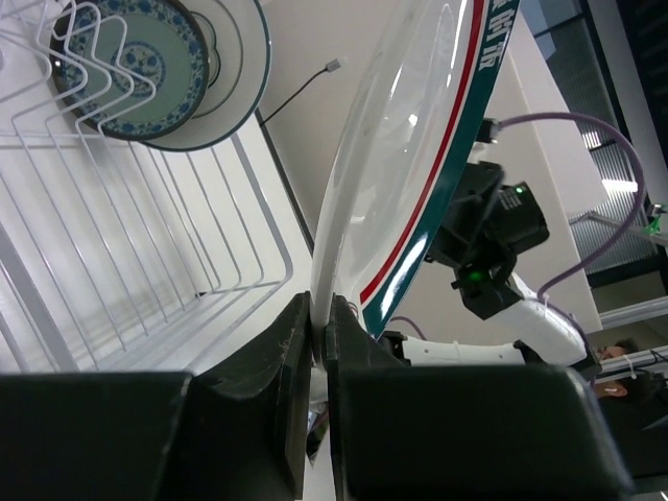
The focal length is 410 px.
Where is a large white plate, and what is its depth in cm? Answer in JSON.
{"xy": [233, 25], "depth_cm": 41.2}
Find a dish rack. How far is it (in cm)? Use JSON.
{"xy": [140, 253], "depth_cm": 42.9}
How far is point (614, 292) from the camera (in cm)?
329.0
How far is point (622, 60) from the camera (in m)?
2.994
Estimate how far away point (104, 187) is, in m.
0.410
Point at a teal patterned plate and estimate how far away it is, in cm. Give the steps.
Pixel: (159, 52)
Opposite edges: (53, 70), (208, 70)
Apparent size = 208 − 53 = 155 px
Physical size ≈ 14.5 cm
Distance from the camera = focal length × physical size ÷ apparent size = 410 × 14.5 ÷ 155 = 38.4 cm
